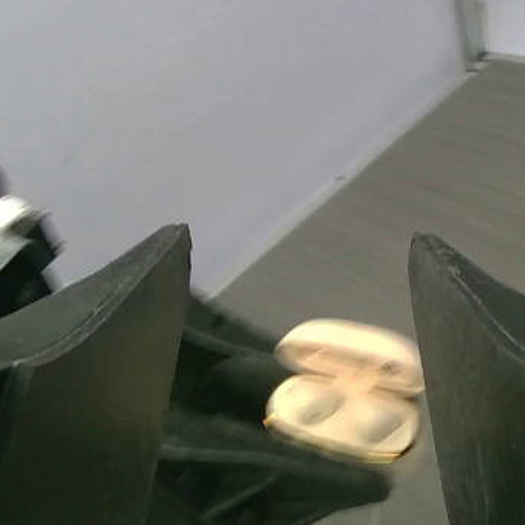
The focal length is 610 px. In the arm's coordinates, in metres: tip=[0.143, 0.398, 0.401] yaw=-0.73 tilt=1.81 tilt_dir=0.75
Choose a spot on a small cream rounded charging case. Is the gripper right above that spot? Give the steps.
Small cream rounded charging case: pixel (348, 408)
Where the gripper would land: (385, 425)
Gap right in the image ≈ -0.012 m
Gap up in the image ≈ 0.007 m
Image right, in the arm's axes = (cos(yaw), sin(yaw)) = (cos(-0.73), sin(-0.73)) = (0.745, -0.667)
Image up, in the arm's axes = (-sin(yaw), cos(yaw)) = (0.667, 0.745)
Move = gap right · image right + gap up · image up = -0.012 · (0.745, -0.667) + 0.007 · (0.667, 0.745) = (-0.004, 0.013) m
Target = tip + move = (0.143, 0.398) + (-0.004, 0.013) = (0.139, 0.411) m
Distance to move = √((-0.004)² + 0.013²) = 0.014 m
Lined up (within 0.02 m)? 0.014 < 0.02, so yes
